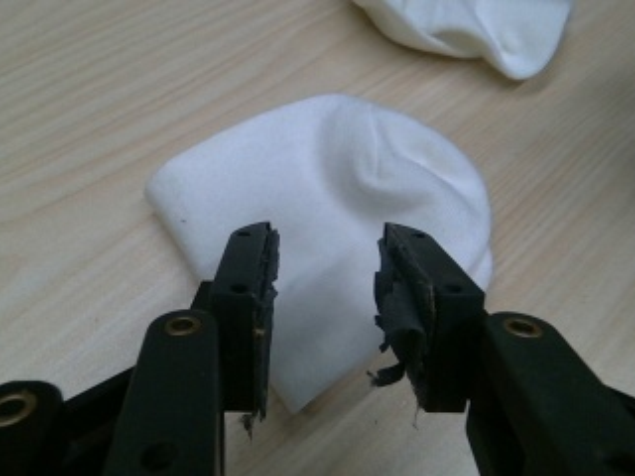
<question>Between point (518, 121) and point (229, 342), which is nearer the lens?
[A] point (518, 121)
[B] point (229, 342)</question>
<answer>B</answer>
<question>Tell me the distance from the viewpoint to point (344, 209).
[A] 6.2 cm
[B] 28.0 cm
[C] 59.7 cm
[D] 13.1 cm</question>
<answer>D</answer>
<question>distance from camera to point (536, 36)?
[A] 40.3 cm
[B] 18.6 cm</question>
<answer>B</answer>
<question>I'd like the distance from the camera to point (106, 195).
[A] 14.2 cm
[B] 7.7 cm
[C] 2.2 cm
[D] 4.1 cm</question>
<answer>A</answer>
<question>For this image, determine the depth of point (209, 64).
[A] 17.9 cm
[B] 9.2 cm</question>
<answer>A</answer>
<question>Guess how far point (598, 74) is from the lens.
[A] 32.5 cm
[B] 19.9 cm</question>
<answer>B</answer>
